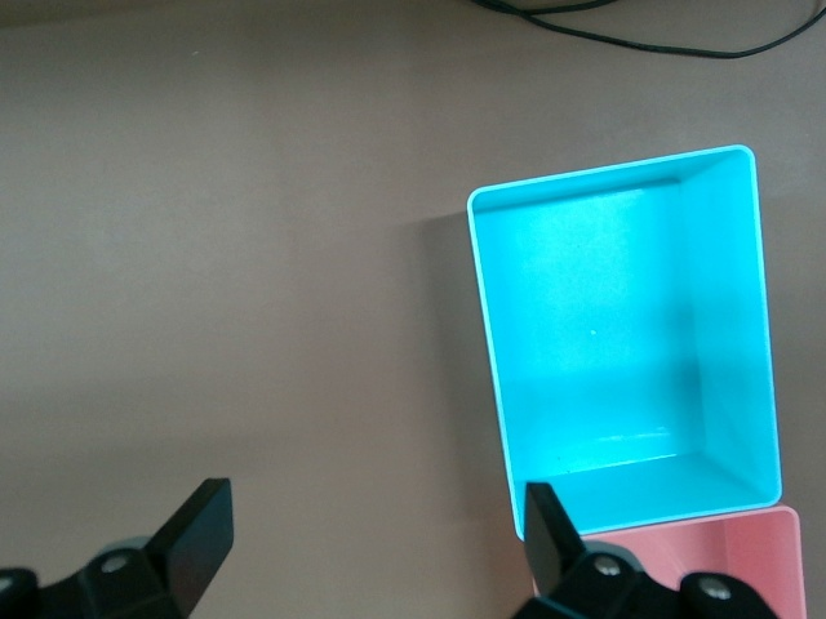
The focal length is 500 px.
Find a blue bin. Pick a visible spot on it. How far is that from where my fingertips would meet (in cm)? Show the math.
Where the fingertips would meet: at (383, 493), depth: about 16.4 cm
Blue bin: at (621, 271), depth: about 52.1 cm
Forward = object depth - fingertip depth = 52.1 - 16.4 = 35.7 cm
Right of the fingertips: about 22.6 cm
Down from the fingertips: about -10.2 cm
Distance = sqrt(forward^2 + right^2 + down^2) = sqrt(35.7^2 + 22.6^2 + (-10.2)^2) = 43.5 cm
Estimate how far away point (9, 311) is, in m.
0.527
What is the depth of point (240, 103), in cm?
50.2
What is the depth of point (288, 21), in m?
0.493
